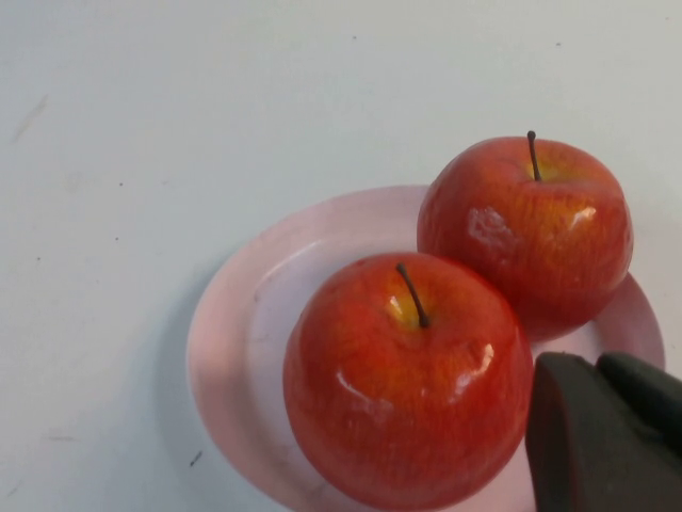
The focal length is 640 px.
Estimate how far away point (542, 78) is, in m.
0.446
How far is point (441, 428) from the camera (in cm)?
18.0
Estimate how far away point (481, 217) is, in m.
0.230
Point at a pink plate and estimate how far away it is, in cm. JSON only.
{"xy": [254, 299], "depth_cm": 30.7}
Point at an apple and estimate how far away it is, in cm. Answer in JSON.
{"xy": [529, 212], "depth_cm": 22.3}
